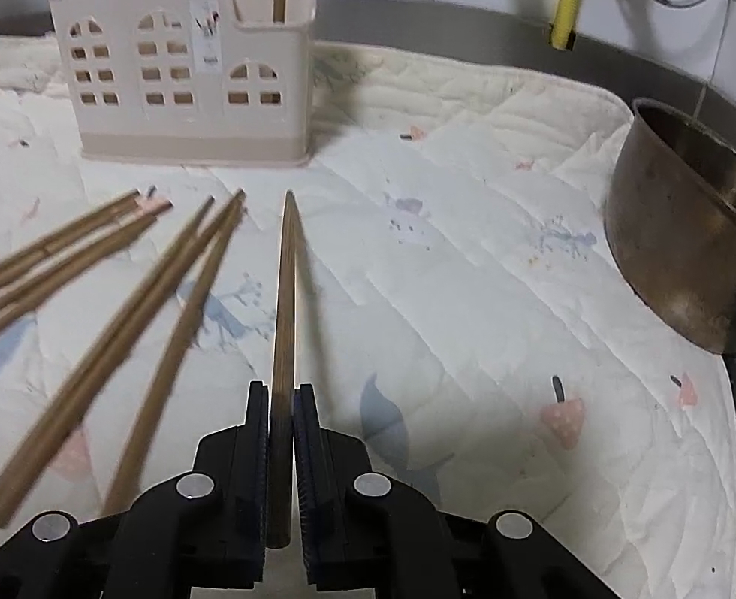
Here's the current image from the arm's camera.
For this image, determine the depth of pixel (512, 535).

6.9 cm

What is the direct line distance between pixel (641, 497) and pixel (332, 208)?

24.3 cm

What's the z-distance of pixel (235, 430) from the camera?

9.6 cm

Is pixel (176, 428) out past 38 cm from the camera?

no

